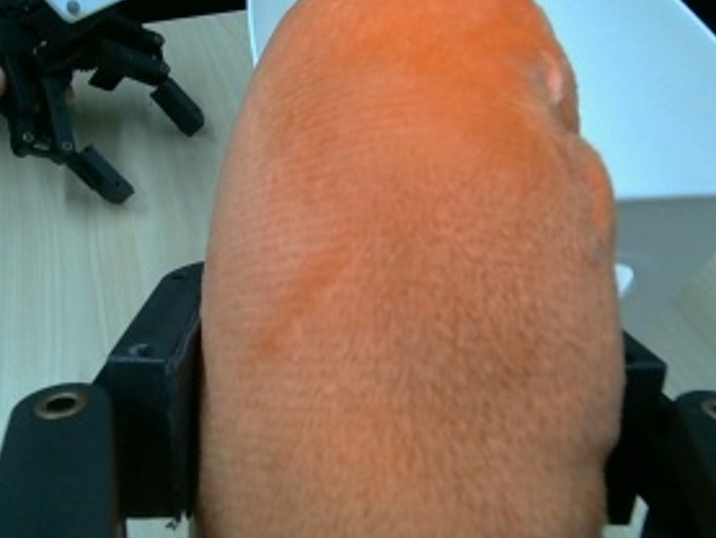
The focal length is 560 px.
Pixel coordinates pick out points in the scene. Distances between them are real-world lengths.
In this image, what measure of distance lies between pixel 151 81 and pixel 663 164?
319mm

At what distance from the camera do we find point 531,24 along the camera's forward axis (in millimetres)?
80

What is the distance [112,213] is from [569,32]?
12.06 inches

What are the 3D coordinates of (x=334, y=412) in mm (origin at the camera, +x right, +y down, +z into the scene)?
(-3, 16, 61)

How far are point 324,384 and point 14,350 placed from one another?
0.954 feet

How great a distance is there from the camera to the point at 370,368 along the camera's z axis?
0.06 metres

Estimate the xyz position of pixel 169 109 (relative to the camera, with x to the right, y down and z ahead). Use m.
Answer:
(-0.137, -0.115, 0.394)

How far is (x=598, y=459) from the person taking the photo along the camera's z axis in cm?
6.7

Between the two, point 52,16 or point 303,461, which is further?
point 52,16

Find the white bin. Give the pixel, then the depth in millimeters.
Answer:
(712,94), 245 millimeters

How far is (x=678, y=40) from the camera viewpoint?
264 mm

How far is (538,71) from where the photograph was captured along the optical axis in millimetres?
76

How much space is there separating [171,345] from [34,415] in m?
0.02

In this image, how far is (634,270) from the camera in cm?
21.5

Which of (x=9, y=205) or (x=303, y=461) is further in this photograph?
(x=9, y=205)

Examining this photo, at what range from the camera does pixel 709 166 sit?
9.60 inches

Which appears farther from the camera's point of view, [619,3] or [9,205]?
[9,205]

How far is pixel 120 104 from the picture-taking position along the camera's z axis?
16.78 inches
